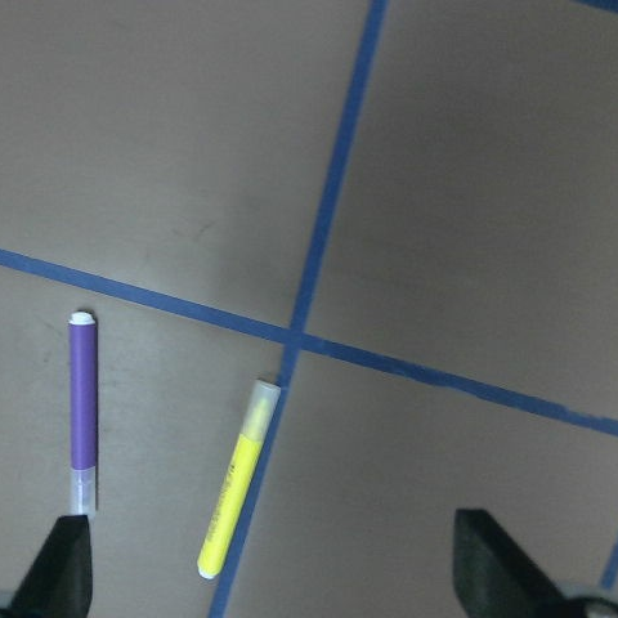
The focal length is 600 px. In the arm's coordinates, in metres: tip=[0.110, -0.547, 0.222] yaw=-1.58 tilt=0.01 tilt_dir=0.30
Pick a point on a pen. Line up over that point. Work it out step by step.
Pen: pixel (265, 393)
Spot straight below the gripper: (246, 366)
Error right in the picture ~ 0.012 m
Error up in the picture ~ -0.015 m
Picture right, in the arm's axes = (cos(yaw), sin(yaw)) = (cos(-1.58), sin(-1.58)) = (-0.009, -1.000)
Picture up, in the arm's axes = (-sin(yaw), cos(yaw)) = (1.000, -0.009)
Move = error right * picture right + error up * picture up = 0.012 * (-0.009, -1.000) + (-0.015) * (1.000, -0.009) = (-0.015, -0.012) m
Goal = tip + move = (0.110, -0.547) + (-0.015, -0.012) = (0.095, -0.559) m
Length of the move = sqrt((-0.015)**2 + (-0.012)**2) = 0.019 m
Already lined up (within 0.02 m)? 0.019 < 0.02, so yes
